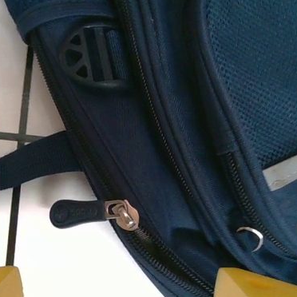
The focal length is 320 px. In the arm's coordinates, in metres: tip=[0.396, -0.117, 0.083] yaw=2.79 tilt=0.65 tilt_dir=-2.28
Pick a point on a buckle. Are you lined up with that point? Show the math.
Buckle: pixel (93, 53)
Spot straight below the gripper: (81, 252)
Error right in the image ~ -0.003 m
Error up in the image ~ 0.087 m
Image right, in the arm's axes = (cos(yaw), sin(yaw)) = (cos(2.79), sin(2.79)) = (-0.939, 0.344)
Image up, in the arm's axes = (-sin(yaw), cos(yaw)) = (-0.344, -0.939)
Move = error right * image right + error up * image up = -0.003 * (-0.939, 0.344) + 0.087 * (-0.344, -0.939) = (-0.027, -0.083) m
Target = tip + move = (0.396, -0.117) + (-0.027, -0.083) = (0.369, -0.200) m
Length of the move = sqrt((-0.027)**2 + (-0.083)**2) = 0.087 m
Lined up (within 0.02 m)? 0.087 >= 0.02, so no
